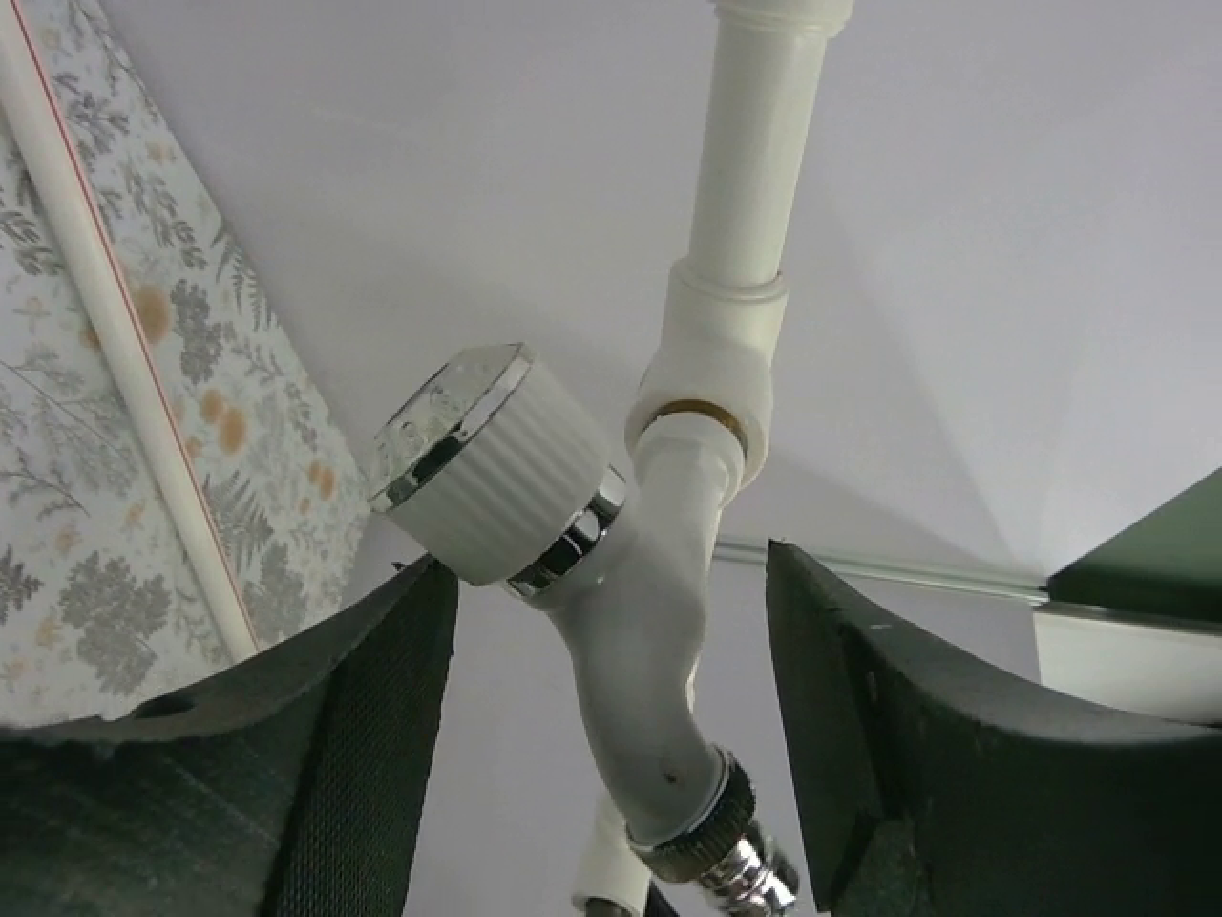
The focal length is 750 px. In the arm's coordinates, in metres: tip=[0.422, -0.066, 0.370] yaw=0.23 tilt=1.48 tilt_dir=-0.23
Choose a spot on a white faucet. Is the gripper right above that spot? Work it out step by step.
White faucet: at (640, 612)
Where the gripper would land: (612, 559)
Error right in the image ≈ -0.010 m, after correcting for the viewing angle (in raw pixels, the point is right of the landing spot)
Error up in the image ≈ 0.002 m
Image right, in the arm's axes = (cos(yaw), sin(yaw)) = (cos(0.23), sin(0.23)) = (0.974, 0.228)
Image up, in the arm's axes = (-sin(yaw), cos(yaw)) = (-0.228, 0.974)
Move = error right · image right + error up · image up = -0.010 · (0.974, 0.228) + 0.002 · (-0.228, 0.974) = (-0.010, 0.000) m
New position = tip + move = (0.422, -0.066) + (-0.010, 0.000) = (0.412, -0.066) m
Distance to move = √((-0.010)² + 0.000²) = 0.010 m
Lined up (within 0.02 m)? 0.010 < 0.02, so yes
